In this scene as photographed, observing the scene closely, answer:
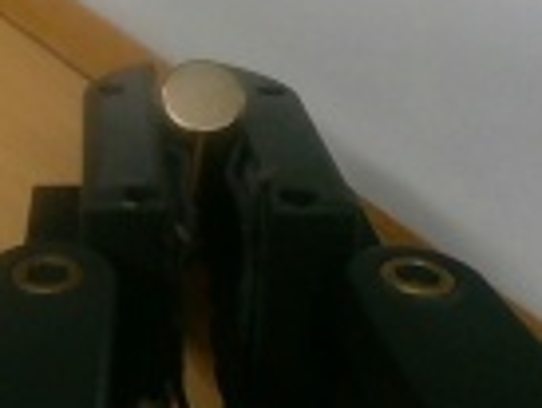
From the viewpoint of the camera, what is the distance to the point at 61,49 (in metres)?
0.135

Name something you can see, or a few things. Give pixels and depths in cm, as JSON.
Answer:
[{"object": "brass-headed pin", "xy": [203, 101], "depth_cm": 9.2}]

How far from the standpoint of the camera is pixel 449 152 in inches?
5.80

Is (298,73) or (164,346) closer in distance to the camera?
(164,346)

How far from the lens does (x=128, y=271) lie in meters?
0.079

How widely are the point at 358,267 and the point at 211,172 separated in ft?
0.077

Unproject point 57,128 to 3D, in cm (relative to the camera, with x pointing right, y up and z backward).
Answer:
(-3.3, 1.1, -12.8)

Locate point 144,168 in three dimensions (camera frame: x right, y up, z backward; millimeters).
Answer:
(-12, 3, -83)

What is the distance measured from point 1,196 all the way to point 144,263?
50 mm

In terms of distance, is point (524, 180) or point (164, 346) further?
point (524, 180)

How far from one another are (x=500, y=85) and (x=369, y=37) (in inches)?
0.88

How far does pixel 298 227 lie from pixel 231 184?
13mm

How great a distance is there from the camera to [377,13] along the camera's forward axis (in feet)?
0.509

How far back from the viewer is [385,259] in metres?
0.078

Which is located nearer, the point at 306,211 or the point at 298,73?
the point at 306,211

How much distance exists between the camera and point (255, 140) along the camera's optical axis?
0.291 ft

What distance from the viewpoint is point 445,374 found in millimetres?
65

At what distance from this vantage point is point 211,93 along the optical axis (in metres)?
0.093
